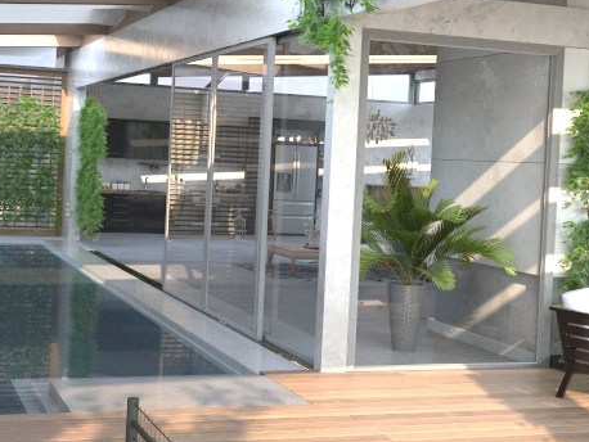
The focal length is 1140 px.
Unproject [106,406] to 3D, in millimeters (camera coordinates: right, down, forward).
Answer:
(-1192, 1175, 7287)

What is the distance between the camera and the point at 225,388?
8.01 meters

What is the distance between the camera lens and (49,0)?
13250 millimetres

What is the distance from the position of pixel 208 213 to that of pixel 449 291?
3503 mm

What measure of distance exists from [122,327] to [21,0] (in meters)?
4.37

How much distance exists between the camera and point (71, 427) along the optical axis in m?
6.69

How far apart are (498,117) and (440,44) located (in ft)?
2.60

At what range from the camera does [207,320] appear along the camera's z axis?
11409 millimetres

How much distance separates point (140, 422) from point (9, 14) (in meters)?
10.4

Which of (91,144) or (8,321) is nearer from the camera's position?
(8,321)

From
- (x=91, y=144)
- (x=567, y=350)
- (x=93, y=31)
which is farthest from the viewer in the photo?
(x=91, y=144)

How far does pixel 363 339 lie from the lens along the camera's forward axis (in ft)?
29.3

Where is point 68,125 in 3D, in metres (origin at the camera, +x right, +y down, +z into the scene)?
(-4.15, -1.77, 20.97)

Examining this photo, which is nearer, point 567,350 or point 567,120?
point 567,350

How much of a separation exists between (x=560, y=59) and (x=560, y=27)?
10.3 inches

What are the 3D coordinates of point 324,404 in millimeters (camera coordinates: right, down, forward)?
(202, 1216, 7628)

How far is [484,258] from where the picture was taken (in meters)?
9.24

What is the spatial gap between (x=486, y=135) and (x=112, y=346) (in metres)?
3.71

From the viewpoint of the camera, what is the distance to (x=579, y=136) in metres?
9.22

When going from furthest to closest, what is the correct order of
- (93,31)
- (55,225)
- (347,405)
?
1. (55,225)
2. (93,31)
3. (347,405)

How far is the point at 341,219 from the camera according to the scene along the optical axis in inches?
344

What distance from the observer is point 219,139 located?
38.1 ft
